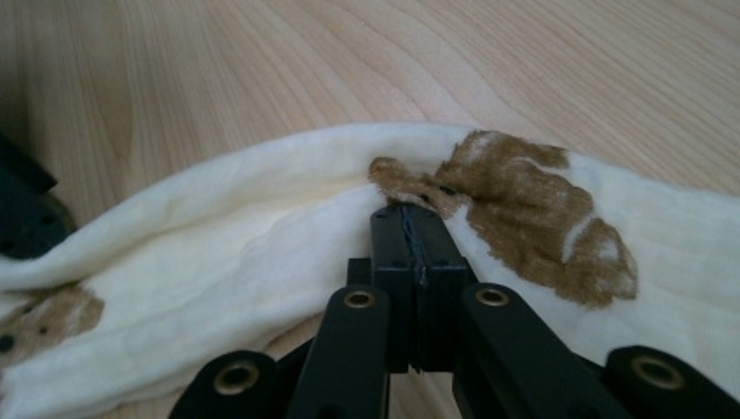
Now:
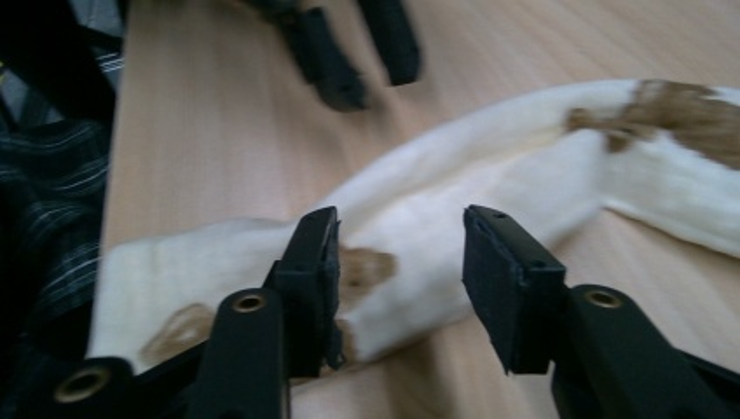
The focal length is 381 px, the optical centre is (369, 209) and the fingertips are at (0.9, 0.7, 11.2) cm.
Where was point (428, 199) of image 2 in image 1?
[184, 244]
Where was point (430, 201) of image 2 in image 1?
[185, 246]
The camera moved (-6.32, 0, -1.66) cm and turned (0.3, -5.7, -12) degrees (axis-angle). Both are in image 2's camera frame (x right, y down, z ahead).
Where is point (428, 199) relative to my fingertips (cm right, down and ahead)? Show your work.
In image 1: (184, 244)
Lens distortion: small
Corrected for the turn = (184, 244) rotated by (-0.3, 5.7, 12) degrees = (225, 211)
Parallax in x = 225 - 428 = -203 px
Pixels from centre = 225 - 369 = -144 px
Depth = (focal length * move right - pixels from centre * move ahead) / parallax = (381 * (-6.32) - (-144) * (-1.66)) / (-203) = (-2407.92 - 239.04) / (-203) = -2646.96 / (-203) = 13.0 cm
Right of the camera = (x - centre x) * depth / focal length = (428 - 369) * 13.0 / 381 = 2.0 cm
Down from the camera = (y - centre y) * depth / focal length = (199 - 209) * 13.0 / 381 = -0.3 cm
Offset = (right, down, depth) - fingertips = (2.0, -0.3, 13.0) - (0.9, 0.7, 11.2) = (1.1, -1.0, 1.8) cm
Between the fingers? no
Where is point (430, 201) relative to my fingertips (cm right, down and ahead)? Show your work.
In image 1: (185, 246)
Lens distortion: small
Corrected for the turn = (185, 246) rotated by (-0.3, 5.7, 12) degrees = (226, 213)
Parallax in x = 226 - 430 = -204 px
Pixels from centre = 226 - 369 = -143 px
Depth = (focal length * move right - pixels from centre * move ahead) / parallax = (381 * (-6.32) - (-143) * (-1.66)) / (-204) = (-2407.92 - 237.38) / (-204) = -2645.3 / (-204) = 13.0 cm
Right of the camera = (x - centre x) * depth / focal length = (430 - 369) * 13.0 / 381 = 2.1 cm
Down from the camera = (y - centre y) * depth / focal length = (201 - 209) * 13.0 / 381 = -0.3 cm
Offset = (right, down, depth) - fingertips = (2.1, -0.3, 13.0) - (0.9, 0.7, 11.2) = (1.2, -1.0, 1.8) cm
Between the fingers? no
